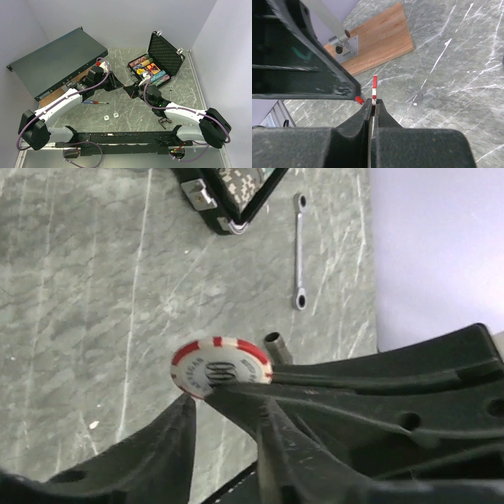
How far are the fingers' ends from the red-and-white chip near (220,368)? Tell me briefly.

Close to 1.4 centimetres.

